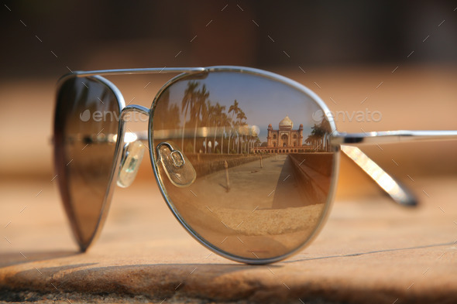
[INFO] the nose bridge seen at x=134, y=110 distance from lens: 182 mm
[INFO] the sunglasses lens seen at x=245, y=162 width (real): 54 mm
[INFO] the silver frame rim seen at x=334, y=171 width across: 53 mm
